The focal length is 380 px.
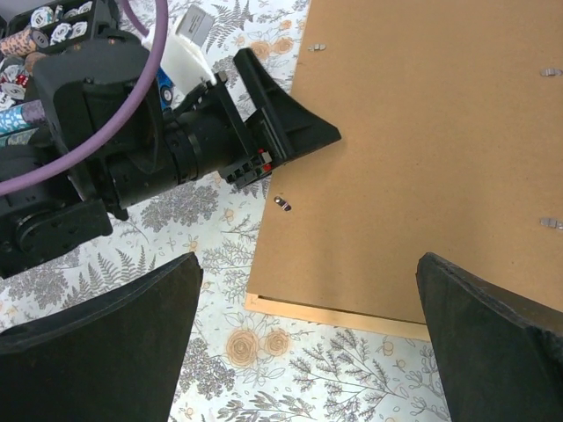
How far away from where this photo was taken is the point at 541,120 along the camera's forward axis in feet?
1.255

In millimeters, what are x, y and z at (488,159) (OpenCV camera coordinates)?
(220, -55, 388)

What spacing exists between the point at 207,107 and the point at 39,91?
0.126 meters

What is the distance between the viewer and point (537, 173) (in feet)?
1.193

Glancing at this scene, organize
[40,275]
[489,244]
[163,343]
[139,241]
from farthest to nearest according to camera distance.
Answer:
[40,275] → [139,241] → [489,244] → [163,343]

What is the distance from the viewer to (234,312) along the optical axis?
0.446m

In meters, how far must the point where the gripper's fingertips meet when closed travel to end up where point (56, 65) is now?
0.199

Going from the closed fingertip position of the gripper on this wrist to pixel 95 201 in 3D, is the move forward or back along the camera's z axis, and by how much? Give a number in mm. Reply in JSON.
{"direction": "forward", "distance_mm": 121}

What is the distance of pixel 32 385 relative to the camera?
0.063 metres

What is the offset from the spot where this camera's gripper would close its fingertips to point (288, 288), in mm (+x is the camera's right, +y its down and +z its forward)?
(-2, 66, 270)

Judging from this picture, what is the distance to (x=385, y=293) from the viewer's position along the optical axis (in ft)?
1.245

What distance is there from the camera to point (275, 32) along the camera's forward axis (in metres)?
0.567

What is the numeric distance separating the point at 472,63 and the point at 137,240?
0.484 meters

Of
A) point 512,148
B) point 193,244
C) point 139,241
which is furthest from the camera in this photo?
point 139,241

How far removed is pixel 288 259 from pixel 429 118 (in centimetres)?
23.2

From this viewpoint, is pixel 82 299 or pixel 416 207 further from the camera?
pixel 82 299

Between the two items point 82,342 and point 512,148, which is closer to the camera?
point 82,342

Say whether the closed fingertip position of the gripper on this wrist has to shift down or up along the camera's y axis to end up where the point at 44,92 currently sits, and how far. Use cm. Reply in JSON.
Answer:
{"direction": "up", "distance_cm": 9.0}

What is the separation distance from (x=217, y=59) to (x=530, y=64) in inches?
16.73

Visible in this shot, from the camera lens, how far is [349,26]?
52.0 cm

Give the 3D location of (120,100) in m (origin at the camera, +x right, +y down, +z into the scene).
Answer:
(-0.101, -0.069, 0.246)

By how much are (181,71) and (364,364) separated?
329 millimetres

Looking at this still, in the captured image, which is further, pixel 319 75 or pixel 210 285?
pixel 319 75

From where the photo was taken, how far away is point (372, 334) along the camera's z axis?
0.383 m

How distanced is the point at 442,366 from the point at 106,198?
0.834 ft

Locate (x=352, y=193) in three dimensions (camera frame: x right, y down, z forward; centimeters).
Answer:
(8.1, -2.0, 43.1)

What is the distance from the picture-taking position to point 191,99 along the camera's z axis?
0.343 m
